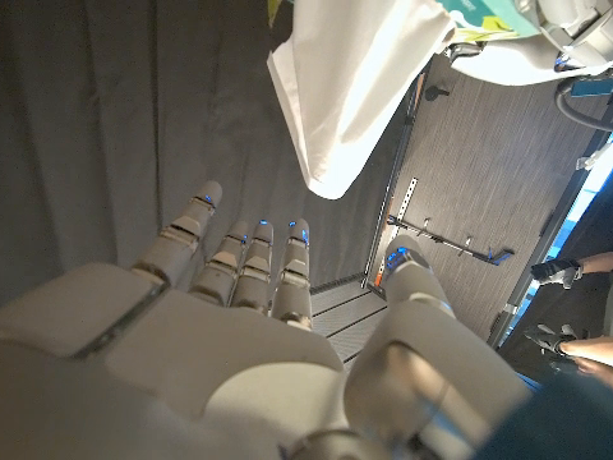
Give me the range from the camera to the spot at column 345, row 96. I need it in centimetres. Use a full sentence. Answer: The scene depth at the spot at column 345, row 96 is 13.2cm.
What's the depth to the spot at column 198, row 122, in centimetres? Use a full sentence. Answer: The spot at column 198, row 122 has a depth from the camera of 54.4cm.
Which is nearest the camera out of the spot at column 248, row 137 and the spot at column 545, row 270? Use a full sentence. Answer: The nearer to the camera, of the spot at column 248, row 137 and the spot at column 545, row 270, is the spot at column 248, row 137.
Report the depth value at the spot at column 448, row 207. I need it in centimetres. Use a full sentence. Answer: Measured from the camera, the spot at column 448, row 207 is 189.8cm away.
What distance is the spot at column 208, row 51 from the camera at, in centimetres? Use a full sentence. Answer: The spot at column 208, row 51 is at a depth of 51.4cm.
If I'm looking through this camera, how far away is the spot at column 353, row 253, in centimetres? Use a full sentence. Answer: The distance between the lens and the spot at column 353, row 253 is 103.9cm.
